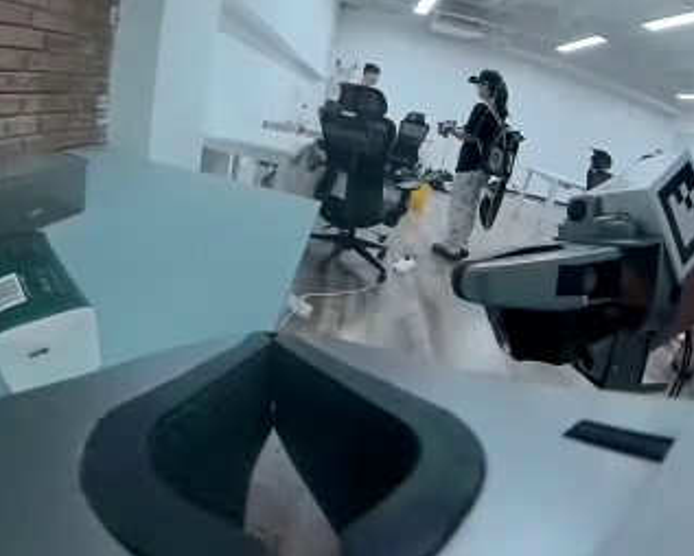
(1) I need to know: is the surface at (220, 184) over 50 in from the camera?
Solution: No
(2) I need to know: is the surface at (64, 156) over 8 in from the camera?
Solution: Yes
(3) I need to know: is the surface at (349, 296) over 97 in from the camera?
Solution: No
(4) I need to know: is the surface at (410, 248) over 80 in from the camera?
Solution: Yes
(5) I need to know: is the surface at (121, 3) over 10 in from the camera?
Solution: Yes
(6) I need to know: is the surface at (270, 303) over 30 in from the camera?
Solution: No
